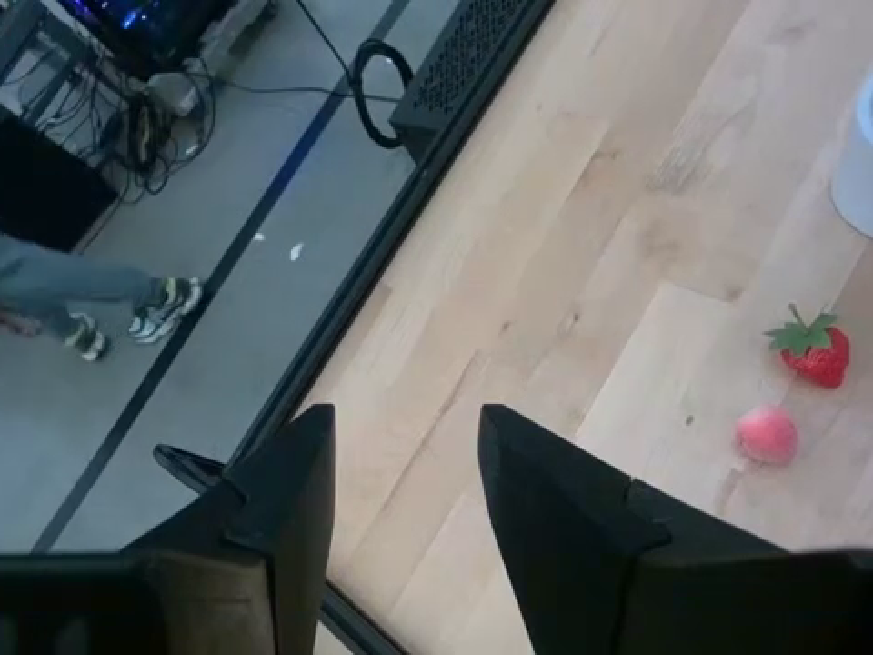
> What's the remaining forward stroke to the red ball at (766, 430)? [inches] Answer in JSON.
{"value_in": 7.7}
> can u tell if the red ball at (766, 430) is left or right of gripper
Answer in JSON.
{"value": "right"}
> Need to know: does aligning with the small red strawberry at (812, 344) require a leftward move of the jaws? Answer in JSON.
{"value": false}
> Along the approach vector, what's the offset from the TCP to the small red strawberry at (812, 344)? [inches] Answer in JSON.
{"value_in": 8.4}
